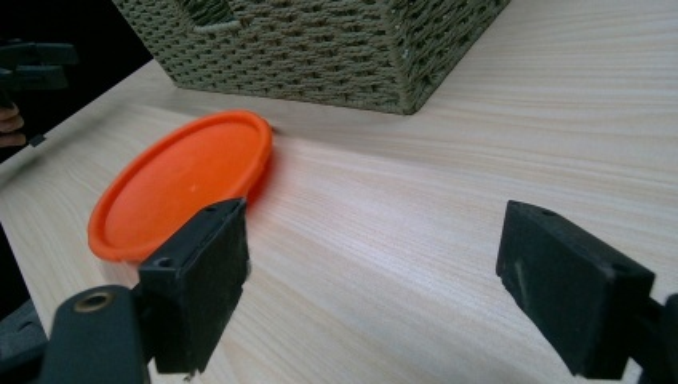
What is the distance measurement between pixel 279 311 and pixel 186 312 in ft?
0.37

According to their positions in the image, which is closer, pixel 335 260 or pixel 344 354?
pixel 344 354

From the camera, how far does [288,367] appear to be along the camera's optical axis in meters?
0.15

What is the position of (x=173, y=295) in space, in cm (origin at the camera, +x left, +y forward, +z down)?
(3.0, 6.4, 1.9)

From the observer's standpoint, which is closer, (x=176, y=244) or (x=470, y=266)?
(x=176, y=244)

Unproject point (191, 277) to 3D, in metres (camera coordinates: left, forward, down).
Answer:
(0.028, 0.067, 0.016)

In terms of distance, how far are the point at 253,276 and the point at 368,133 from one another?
12.2cm

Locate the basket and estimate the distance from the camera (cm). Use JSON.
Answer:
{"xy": [320, 48], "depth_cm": 24.7}

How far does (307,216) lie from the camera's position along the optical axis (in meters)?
0.21

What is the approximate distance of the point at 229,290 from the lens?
0.08 meters

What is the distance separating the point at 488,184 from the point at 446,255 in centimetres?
4.6

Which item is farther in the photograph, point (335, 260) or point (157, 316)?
point (335, 260)

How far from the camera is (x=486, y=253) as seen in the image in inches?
6.04

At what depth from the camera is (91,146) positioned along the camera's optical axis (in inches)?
17.45

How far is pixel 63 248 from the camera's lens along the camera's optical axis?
0.954 ft

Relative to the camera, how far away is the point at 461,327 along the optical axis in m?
0.14

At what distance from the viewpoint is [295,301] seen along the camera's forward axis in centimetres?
17.2

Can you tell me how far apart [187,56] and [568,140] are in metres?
0.38
